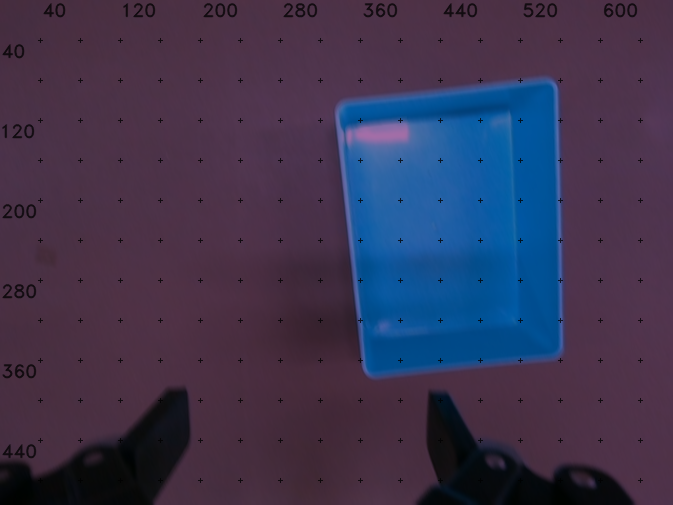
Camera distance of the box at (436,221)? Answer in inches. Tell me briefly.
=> I'd say 21.9 inches.
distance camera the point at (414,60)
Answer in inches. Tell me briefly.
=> 20.6 inches, roughly.
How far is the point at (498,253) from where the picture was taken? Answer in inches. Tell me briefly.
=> Somewhere near 22.1 inches.
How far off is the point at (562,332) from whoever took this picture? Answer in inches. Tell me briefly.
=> I'd say 18.8 inches.
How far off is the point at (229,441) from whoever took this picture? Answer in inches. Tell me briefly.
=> 24.0 inches from the camera.
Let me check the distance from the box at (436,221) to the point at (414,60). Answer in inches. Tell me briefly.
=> Close to 8.3 inches.
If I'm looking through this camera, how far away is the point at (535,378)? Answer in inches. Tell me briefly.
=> About 23.2 inches from the camera.
